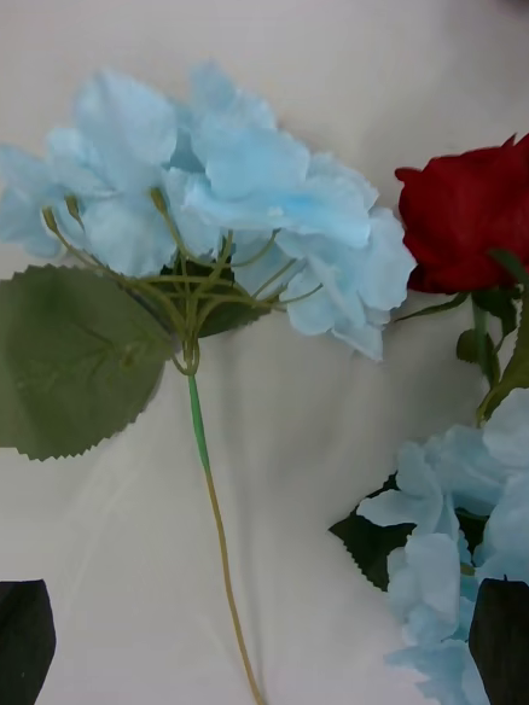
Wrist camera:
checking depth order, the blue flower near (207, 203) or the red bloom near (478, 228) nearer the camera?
The blue flower is in front.
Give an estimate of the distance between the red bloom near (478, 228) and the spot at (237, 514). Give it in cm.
Straight line: 17.9 centimeters.
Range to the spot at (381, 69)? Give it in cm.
Maybe 24.5 centimeters.
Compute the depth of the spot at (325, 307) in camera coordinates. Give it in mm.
Roughly 192 millimeters from the viewpoint.
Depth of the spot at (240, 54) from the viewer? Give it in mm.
It's 238 millimeters away.
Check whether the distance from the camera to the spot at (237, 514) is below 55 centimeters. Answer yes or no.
yes
